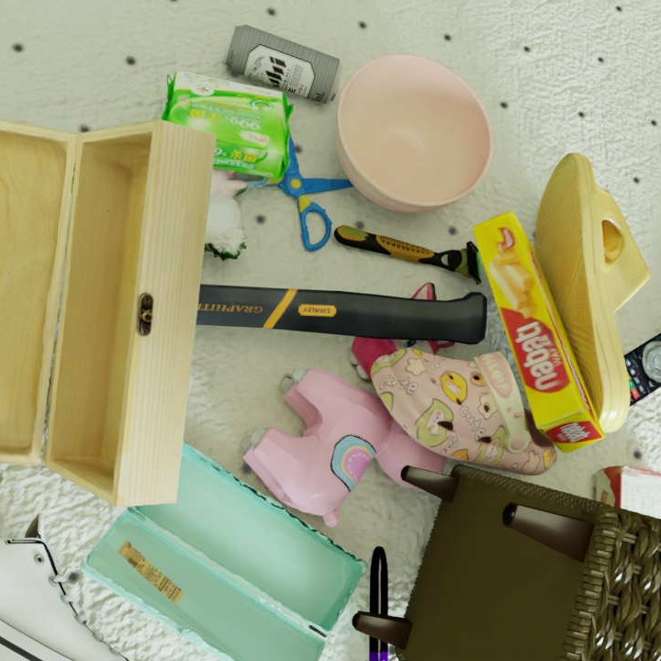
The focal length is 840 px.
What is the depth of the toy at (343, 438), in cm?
68.6
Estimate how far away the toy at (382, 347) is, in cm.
74.4
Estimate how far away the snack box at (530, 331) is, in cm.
73.5
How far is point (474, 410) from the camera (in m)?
0.654
